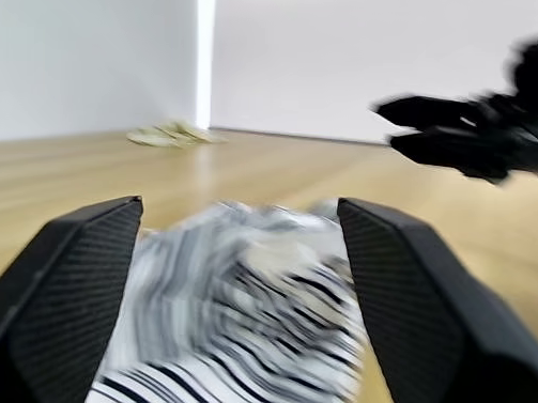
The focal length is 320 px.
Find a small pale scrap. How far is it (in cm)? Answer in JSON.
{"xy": [170, 136], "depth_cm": 87.8}
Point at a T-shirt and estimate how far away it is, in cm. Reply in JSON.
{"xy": [241, 296], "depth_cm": 20.5}
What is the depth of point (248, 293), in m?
0.20
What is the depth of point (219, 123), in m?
1.16
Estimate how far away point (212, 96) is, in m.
1.15
